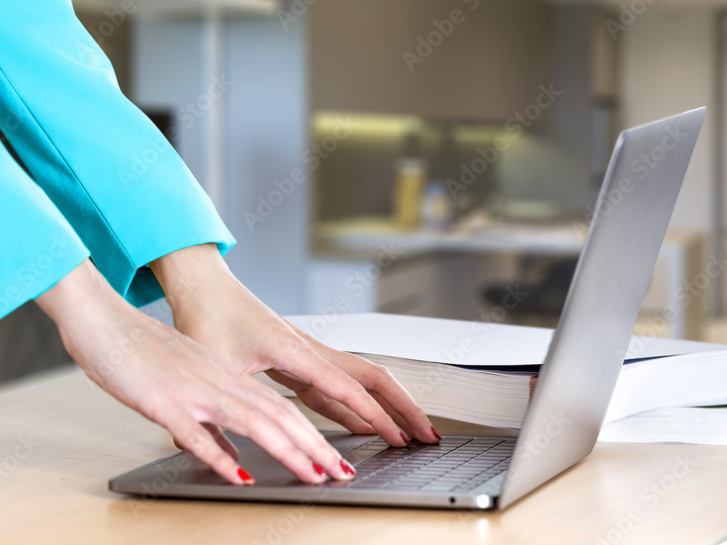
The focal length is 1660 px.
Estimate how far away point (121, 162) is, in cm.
102.3
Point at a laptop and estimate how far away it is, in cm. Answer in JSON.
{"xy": [559, 375], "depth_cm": 83.0}
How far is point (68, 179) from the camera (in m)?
1.036
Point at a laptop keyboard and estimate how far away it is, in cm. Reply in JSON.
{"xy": [432, 464], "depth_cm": 91.3}
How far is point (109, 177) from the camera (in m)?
1.027
